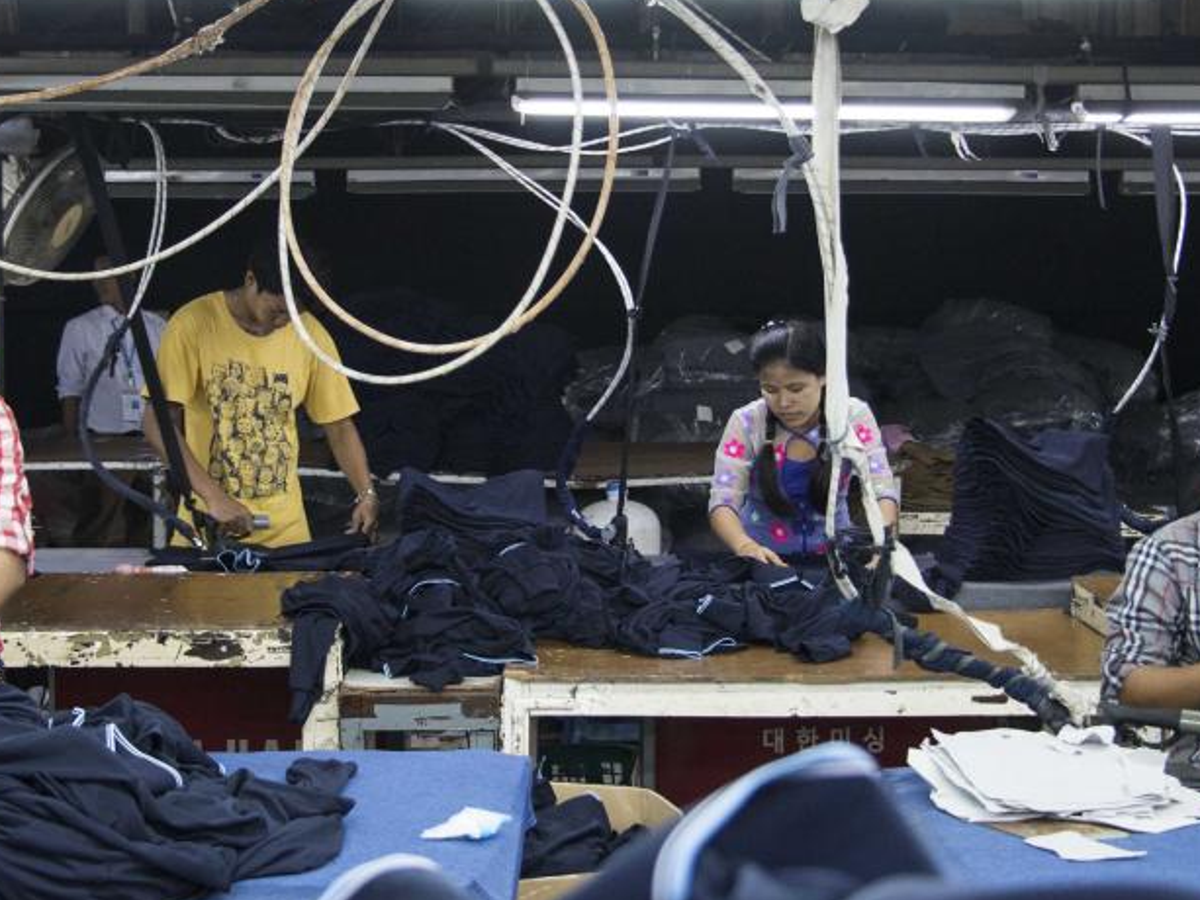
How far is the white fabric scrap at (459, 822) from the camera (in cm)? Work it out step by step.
Opposite edges: (424, 829), (504, 828)
Physical span ≈ 11.7 cm
Span in the image = √((504 - 424)² + (829 - 828)²) = 80 px
Focal length ≈ 1730 px
Distance = focal length · physical span / span in the image = 1730 · 11.7 / 80 = 253.0 cm
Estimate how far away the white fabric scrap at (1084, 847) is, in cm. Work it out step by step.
Opposite edges: (1027, 837), (1137, 859)
Physical span ≈ 16.0 cm
Span in the image = √((1137 - 1027)² + (859 - 837)²) = 112 px
Distance = focal length · physical span / span in the image = 1730 · 16.0 / 112 = 247.1 cm
